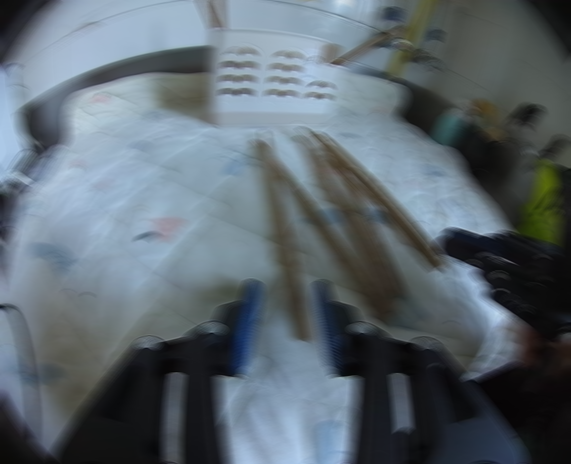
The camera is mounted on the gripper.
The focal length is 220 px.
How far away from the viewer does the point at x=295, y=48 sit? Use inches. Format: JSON {"estimate_in": 8}
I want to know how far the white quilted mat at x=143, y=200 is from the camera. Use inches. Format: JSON {"estimate_in": 7}
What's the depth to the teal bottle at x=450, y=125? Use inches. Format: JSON {"estimate_in": 16}
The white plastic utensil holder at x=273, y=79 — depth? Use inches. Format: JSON {"estimate_in": 9}
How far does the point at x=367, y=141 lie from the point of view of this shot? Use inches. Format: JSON {"estimate_in": 13}
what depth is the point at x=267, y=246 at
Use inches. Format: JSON {"estimate_in": 6}
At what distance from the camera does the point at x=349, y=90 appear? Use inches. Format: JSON {"estimate_in": 16}
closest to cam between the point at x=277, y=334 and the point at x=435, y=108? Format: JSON {"estimate": "point at x=277, y=334"}
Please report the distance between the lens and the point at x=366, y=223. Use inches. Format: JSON {"estimate_in": 7}
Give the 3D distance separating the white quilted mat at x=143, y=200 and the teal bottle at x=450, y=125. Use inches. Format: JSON {"estimate_in": 26}
